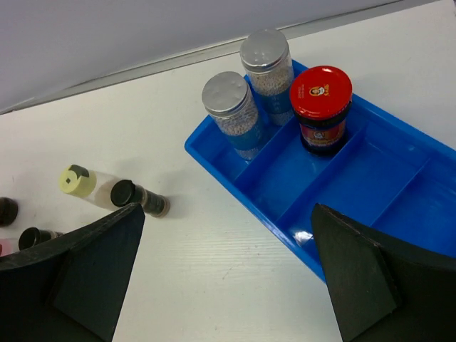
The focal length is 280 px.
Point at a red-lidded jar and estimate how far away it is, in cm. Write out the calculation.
Location: (322, 90)
Edge pixels: (293, 110), (348, 110)
Apparent size = 348 - 293 = 55 px
Actual size ≈ 5.8 cm
Depth = focal length × actual size / apparent size = 280 × 5.8 / 55 = 29.5 cm
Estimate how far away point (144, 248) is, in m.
0.472
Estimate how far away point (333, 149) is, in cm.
38.8
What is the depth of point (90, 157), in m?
0.582
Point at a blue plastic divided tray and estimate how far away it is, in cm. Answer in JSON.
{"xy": [390, 179], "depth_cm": 37.7}
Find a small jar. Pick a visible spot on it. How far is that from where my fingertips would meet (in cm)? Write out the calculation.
Where the fingertips would meet: at (225, 209), depth ≈ 14.9 cm
Small jar: at (229, 102), depth ≈ 32.4 cm
Ahead = object depth - fingertip depth = 32.4 - 14.9 = 17.5 cm
Right of the fingertips ≈ 0.4 cm
Down from the fingertips ≈ -9.8 cm
Total distance = √(ahead² + right² + down²) = √(17.5² + 0.4² + (-9.8)²) = 20.1 cm
